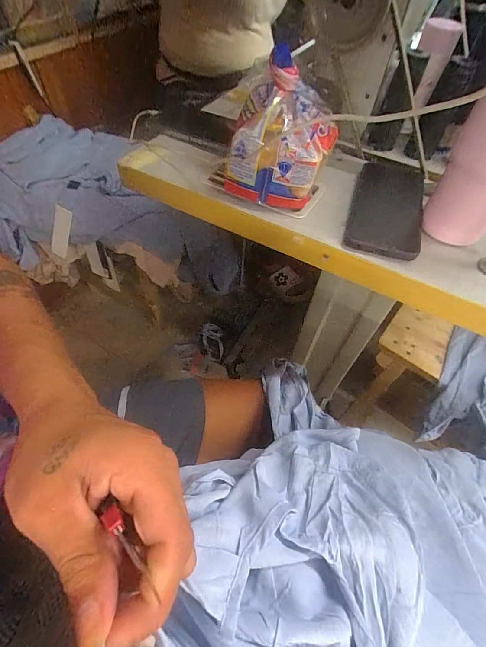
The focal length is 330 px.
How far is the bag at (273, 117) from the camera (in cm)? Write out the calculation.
Edges: (289, 51), (224, 189)
True size ≈ 17.3 cm
Size in pixels = √((289 - 224)² + (189 - 51)²) = 153 px
Depth = focal length × true size / size in pixels = 330 × 17.3 / 153 = 37.3 cm
